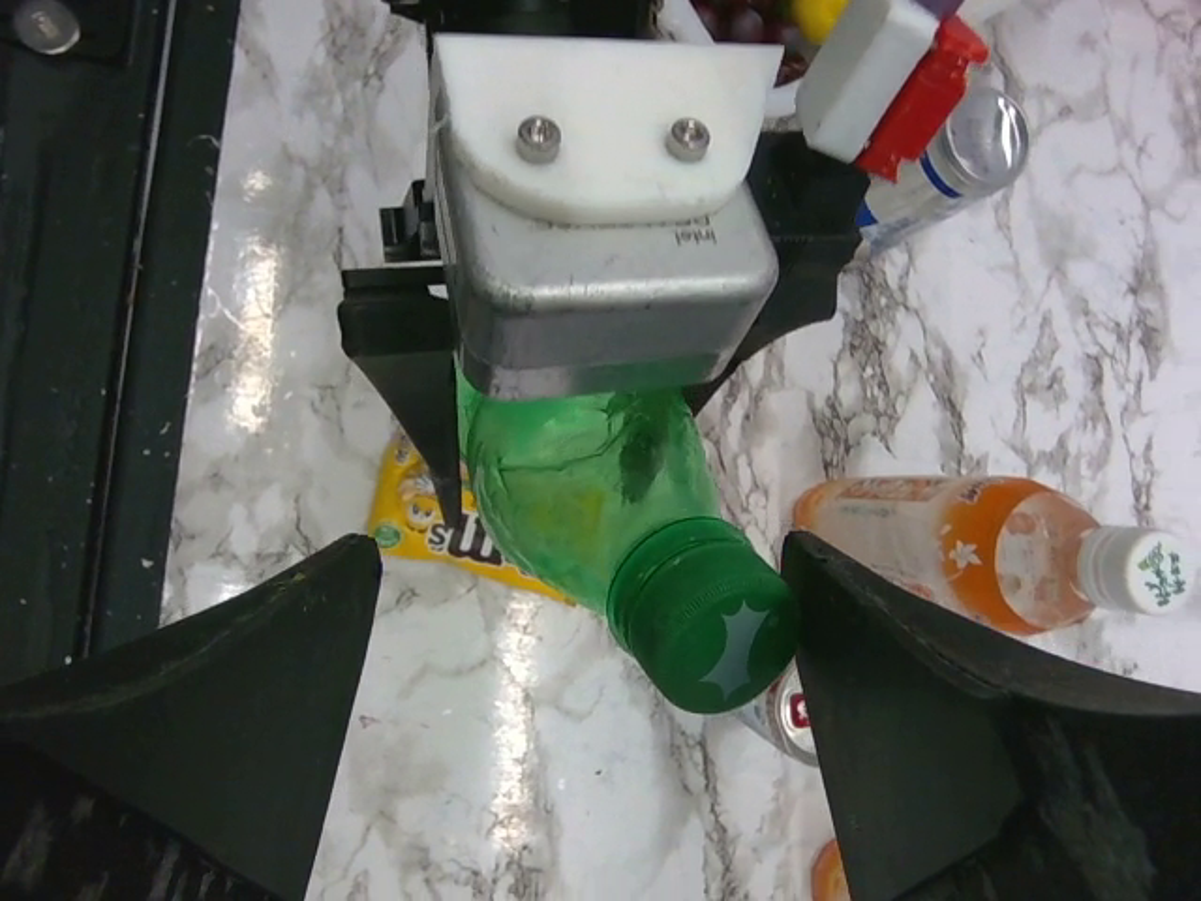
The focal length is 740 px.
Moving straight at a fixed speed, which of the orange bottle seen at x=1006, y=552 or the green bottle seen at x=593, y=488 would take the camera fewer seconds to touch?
the green bottle
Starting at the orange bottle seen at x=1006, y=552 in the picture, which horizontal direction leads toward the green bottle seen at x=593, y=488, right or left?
left
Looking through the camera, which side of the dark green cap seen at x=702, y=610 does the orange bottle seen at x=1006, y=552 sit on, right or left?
right
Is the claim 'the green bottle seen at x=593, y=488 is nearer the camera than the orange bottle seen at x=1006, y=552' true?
yes
